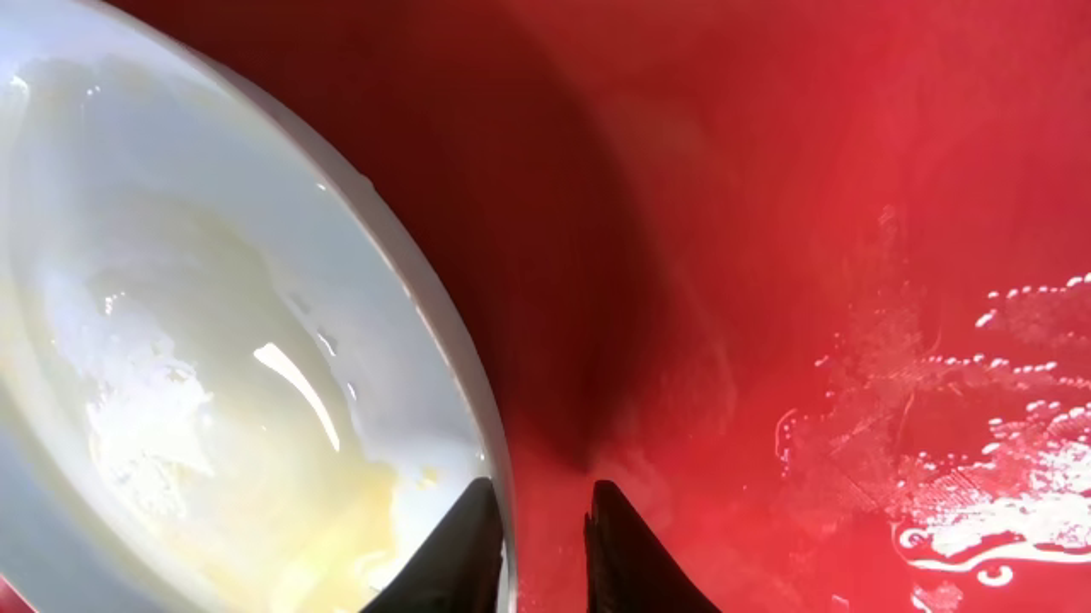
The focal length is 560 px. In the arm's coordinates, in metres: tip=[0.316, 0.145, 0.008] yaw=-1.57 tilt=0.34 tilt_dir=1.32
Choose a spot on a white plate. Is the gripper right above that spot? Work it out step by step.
White plate: pixel (251, 433)
Where the gripper would land: (565, 455)
Gap right in the image ≈ -0.075 m
Gap up in the image ≈ -0.008 m (measured in the arm's xy plane; from this camera angle, the point appears above the landing spot)
Image right, in the arm's axes = (cos(yaw), sin(yaw)) = (cos(-1.57), sin(-1.57)) = (0.001, -1.000)
Image up, in the arm's axes = (-sin(yaw), cos(yaw)) = (1.000, 0.001)
Move = gap right × image right + gap up × image up = -0.075 × (0.001, -1.000) + (-0.008) × (1.000, 0.001) = (-0.008, 0.075) m
New position = tip + move = (0.316, 0.145) + (-0.008, 0.075) = (0.308, 0.220) m
Distance to move = √((-0.008)² + 0.075²) = 0.075 m
Lined up (within 0.02 m)? 0.075 ≥ 0.02, so no
